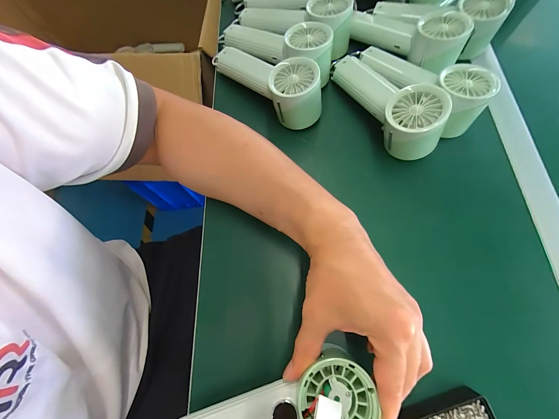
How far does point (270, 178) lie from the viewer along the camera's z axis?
223 mm

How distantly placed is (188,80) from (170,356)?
53.0 cm

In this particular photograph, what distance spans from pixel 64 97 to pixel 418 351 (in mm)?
345

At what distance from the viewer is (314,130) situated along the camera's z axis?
332 millimetres

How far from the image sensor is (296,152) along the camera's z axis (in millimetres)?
337

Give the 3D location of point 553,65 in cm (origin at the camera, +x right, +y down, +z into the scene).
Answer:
(115.4, -60.6, 100.9)

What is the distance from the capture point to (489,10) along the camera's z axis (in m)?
0.318

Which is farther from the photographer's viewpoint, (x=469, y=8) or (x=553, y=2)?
(x=553, y=2)

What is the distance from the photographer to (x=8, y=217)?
17.8 centimetres

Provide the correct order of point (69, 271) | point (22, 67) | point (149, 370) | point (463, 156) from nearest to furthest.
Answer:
point (22, 67), point (69, 271), point (463, 156), point (149, 370)

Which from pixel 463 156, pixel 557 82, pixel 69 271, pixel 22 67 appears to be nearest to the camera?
pixel 22 67

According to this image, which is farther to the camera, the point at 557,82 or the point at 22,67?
the point at 557,82

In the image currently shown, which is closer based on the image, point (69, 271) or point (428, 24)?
point (69, 271)

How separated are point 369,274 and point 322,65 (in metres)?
0.268

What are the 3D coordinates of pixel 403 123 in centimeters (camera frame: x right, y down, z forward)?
(13.7, -9.5, 26.5)

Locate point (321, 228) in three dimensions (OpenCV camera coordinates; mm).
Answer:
(35, 16, 202)

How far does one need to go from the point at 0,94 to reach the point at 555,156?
1904 mm

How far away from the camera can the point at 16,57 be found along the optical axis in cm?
17.5

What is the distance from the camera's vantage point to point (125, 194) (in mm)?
1067

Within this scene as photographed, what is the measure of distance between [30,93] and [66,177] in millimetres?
75

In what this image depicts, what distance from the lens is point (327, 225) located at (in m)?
0.202

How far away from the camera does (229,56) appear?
1.163ft

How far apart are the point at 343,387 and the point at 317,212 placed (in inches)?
5.71
